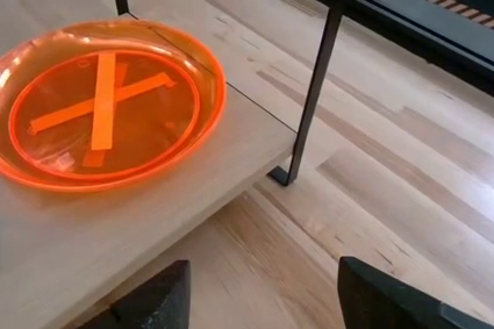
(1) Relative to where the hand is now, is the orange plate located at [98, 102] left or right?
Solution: left
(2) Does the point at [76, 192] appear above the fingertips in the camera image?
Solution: yes
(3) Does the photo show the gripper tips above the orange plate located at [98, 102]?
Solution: no
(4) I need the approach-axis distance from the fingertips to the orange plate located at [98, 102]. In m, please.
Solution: 0.162
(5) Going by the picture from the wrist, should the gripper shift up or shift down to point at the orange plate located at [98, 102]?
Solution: up
